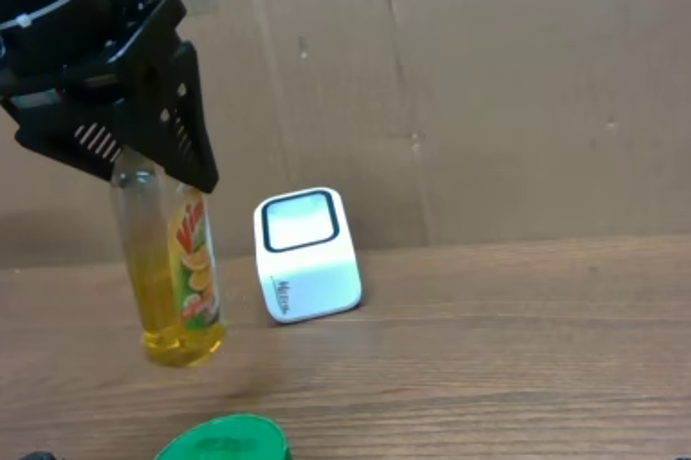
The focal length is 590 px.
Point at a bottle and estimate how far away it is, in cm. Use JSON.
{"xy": [172, 275], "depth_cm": 34.4}
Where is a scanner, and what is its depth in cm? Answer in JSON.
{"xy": [302, 251], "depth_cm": 53.5}
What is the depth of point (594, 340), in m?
0.439
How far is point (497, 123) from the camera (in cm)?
57.3
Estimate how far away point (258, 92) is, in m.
0.633
